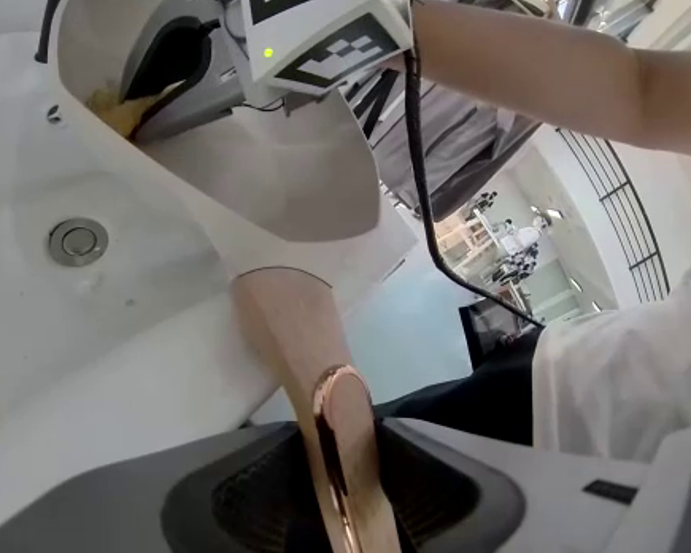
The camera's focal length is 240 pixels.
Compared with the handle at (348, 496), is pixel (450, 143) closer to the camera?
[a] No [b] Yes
a
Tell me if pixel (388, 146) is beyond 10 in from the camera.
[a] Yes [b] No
a
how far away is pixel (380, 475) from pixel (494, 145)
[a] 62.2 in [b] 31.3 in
b
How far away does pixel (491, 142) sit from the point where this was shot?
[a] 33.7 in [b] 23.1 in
b
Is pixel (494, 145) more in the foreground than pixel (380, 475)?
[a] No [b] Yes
a
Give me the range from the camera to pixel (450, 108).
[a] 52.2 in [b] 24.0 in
b
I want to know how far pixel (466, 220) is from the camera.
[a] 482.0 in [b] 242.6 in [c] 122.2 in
c
